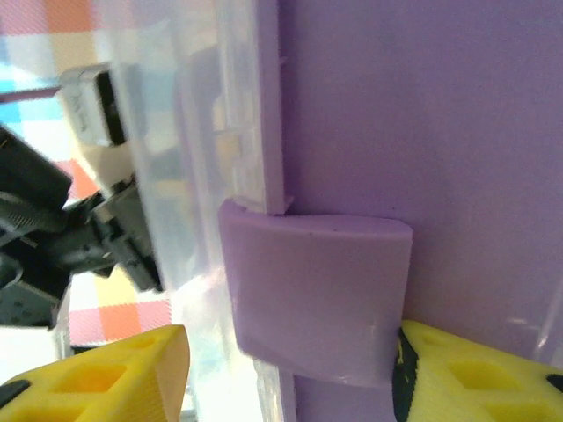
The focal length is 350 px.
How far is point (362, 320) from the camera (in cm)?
8.2
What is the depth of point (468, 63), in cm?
6.6
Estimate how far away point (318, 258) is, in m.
0.080
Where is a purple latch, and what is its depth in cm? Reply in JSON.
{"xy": [317, 290], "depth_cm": 8.3}
